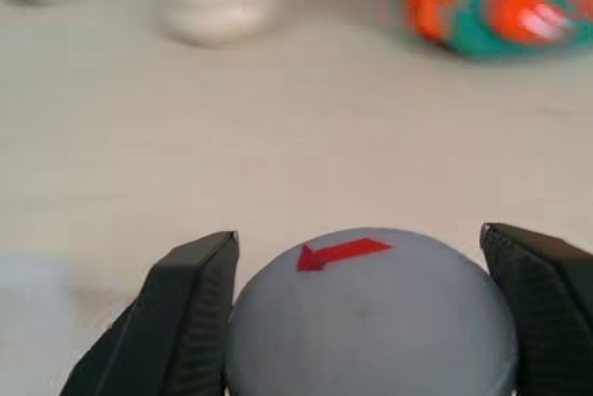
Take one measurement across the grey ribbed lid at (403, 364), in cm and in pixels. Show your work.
Physical size ≈ 4.2 cm
Opposite edges: (230, 341), (514, 379)
Apparent size = √((514 - 230)² + (379 - 341)²) = 287 px
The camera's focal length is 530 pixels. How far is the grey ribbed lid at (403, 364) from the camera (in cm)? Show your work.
Distance from the camera = focal length × physical size / apparent size = 530 × 4.2 / 287 = 7.8 cm
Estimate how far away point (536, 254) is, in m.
0.077
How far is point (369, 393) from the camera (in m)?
0.070
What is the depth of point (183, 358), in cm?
6.4
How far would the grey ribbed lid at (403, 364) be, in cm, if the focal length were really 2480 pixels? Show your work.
Distance from the camera = focal length × physical size / apparent size = 2480 × 4.2 / 287 = 36.3 cm
